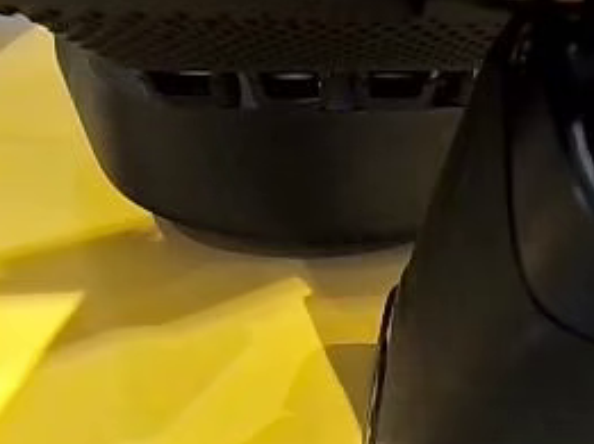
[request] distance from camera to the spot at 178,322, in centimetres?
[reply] The camera is 14.4 cm from the spot at 178,322.
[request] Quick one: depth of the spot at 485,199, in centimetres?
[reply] It's 6.1 cm away.
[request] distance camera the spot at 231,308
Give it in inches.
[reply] 5.8 in or so.
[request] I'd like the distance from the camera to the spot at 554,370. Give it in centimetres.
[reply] Estimated at 6.0 cm.
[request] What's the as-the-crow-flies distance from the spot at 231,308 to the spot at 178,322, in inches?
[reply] Straight line: 0.4 in.
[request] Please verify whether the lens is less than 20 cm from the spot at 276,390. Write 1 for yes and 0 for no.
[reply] 1
